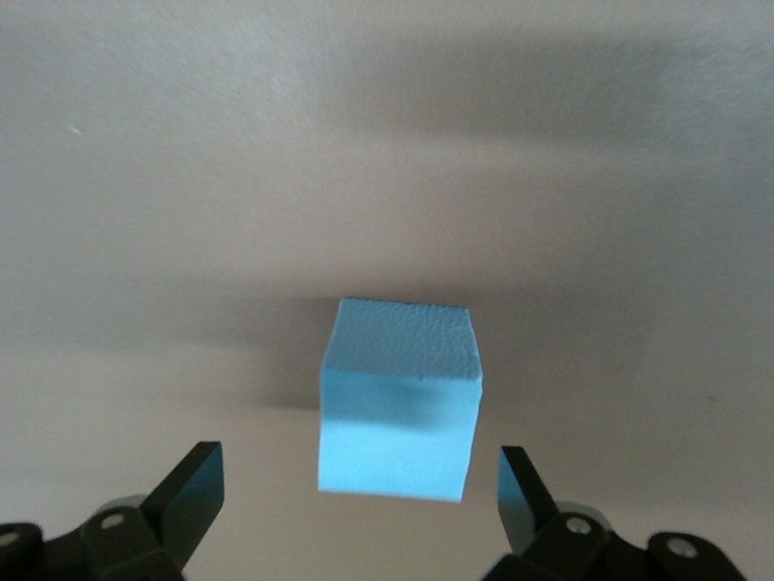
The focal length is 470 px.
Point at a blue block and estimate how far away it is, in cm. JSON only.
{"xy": [402, 368], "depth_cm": 16.3}
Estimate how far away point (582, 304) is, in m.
0.210
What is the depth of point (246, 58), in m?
0.173
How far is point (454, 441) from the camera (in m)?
0.166
